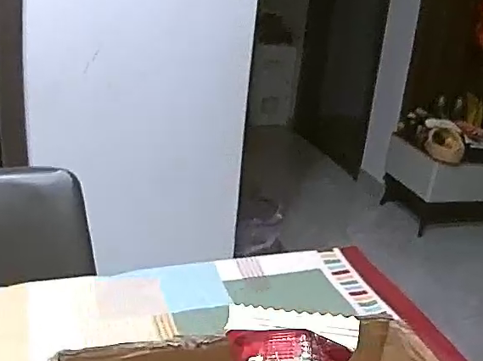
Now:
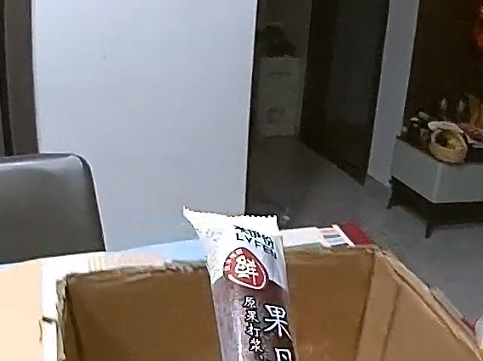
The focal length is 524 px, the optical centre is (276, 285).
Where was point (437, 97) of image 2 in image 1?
[435, 94]
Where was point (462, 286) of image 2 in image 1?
[454, 291]
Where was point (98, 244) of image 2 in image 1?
[88, 266]
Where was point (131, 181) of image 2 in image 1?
[122, 179]
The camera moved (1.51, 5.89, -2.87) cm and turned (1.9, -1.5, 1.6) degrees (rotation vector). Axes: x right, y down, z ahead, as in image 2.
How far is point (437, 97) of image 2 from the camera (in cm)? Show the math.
Same point in image 1: (435, 94)
Lens distortion: too large to triangulate
Estimated depth ≈ 248.2 cm
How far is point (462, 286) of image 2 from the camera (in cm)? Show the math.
Same point in image 1: (454, 291)
Lens distortion: too large to triangulate
Estimated depth ≈ 208.3 cm
